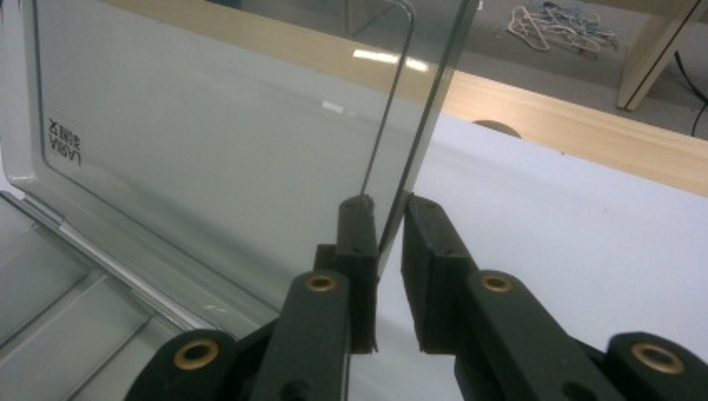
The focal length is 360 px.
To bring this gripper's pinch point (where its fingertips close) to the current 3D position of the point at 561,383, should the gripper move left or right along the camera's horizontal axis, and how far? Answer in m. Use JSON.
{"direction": "right", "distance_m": 0.019}

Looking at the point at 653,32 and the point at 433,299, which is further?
the point at 653,32

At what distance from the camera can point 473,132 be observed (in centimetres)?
25.7

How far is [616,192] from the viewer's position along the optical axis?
22.0 centimetres

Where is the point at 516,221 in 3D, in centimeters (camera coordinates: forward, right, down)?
(20.8, 9.4, 1.2)

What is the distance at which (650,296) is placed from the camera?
17.8cm

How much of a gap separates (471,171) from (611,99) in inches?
55.11

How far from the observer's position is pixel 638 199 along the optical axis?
0.710 feet

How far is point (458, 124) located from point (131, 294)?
228 millimetres

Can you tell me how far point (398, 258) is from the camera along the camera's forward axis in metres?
0.194

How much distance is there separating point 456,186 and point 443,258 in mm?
156

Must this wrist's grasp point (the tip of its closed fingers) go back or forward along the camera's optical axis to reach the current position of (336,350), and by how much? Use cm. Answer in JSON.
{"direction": "back", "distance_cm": 5.8}

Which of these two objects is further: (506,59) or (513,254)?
(506,59)

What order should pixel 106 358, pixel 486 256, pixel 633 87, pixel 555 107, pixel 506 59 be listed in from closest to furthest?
pixel 106 358
pixel 486 256
pixel 555 107
pixel 633 87
pixel 506 59

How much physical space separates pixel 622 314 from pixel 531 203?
72mm

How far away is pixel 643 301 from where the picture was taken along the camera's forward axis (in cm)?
17.7

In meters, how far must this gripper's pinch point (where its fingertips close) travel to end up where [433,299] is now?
0.038

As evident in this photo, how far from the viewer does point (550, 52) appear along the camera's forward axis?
4.889 feet

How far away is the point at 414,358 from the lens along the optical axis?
0.162 meters

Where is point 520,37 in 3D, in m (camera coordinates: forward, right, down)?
(1.566, 0.723, -0.706)

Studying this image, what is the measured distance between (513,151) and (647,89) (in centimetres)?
131.3

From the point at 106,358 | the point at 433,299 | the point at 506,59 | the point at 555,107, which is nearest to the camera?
the point at 433,299

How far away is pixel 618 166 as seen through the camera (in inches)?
10.29

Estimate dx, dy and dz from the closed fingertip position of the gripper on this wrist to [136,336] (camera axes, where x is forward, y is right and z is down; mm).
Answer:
(54, -109, 56)

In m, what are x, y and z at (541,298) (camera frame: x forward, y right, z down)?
(0.178, 0.093, 0.048)
